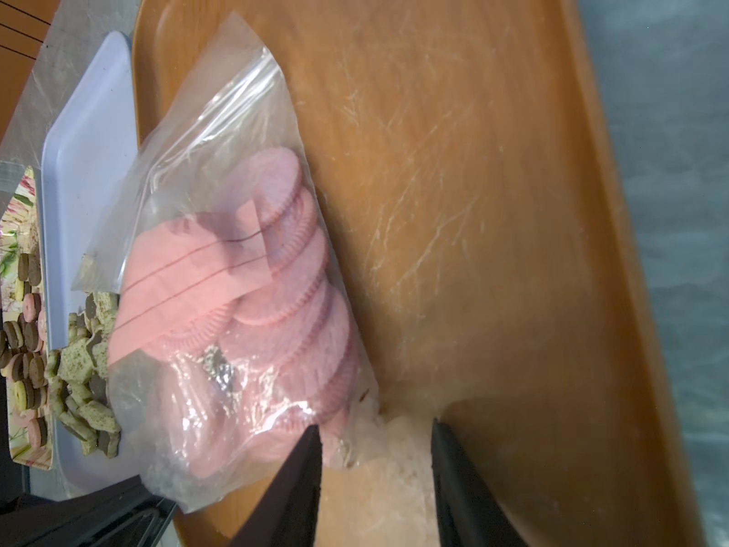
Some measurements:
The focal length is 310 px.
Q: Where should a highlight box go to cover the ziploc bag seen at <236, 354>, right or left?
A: left
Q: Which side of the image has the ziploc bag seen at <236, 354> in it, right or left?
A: left
